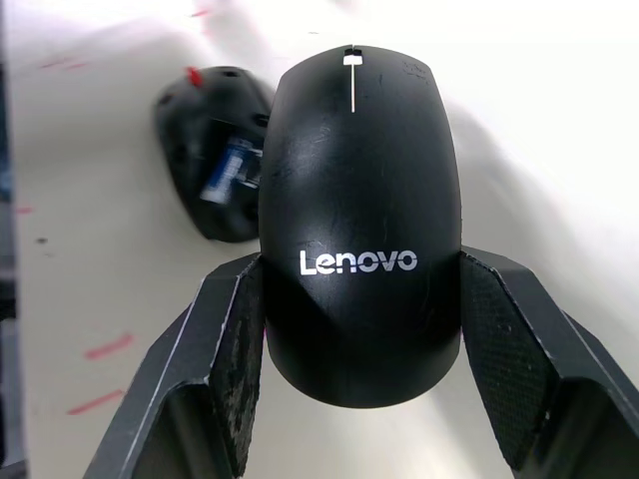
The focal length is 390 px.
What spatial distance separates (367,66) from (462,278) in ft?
0.20

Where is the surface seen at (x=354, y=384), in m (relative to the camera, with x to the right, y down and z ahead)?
(0.008, 0.033, 0.086)

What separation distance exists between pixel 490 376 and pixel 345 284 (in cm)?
3.3

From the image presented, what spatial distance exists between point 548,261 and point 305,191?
124mm

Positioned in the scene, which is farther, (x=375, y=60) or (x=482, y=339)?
(x=375, y=60)

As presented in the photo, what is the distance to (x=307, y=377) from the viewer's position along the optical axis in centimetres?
8.9

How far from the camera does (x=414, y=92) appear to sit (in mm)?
105

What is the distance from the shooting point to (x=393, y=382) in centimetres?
8.6

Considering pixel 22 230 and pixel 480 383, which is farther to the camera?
pixel 22 230

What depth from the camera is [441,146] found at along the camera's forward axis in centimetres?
10.2

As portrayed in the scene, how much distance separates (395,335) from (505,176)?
5.24 inches

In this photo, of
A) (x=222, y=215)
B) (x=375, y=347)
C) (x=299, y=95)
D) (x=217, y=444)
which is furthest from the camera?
(x=222, y=215)

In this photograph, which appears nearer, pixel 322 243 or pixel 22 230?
pixel 322 243

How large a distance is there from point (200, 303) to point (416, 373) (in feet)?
0.16

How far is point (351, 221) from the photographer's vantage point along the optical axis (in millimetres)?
87

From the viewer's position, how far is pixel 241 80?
0.20 metres

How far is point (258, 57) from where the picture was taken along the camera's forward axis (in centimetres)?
24.3

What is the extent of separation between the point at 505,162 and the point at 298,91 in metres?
0.13

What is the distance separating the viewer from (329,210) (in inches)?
3.51

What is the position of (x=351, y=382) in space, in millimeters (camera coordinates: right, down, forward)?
(7, 32, 86)

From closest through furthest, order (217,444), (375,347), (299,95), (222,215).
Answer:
(217,444) → (375,347) → (299,95) → (222,215)

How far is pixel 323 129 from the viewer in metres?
0.10

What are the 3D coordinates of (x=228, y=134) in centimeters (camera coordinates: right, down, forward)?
(-4.2, -4.6, 18.0)
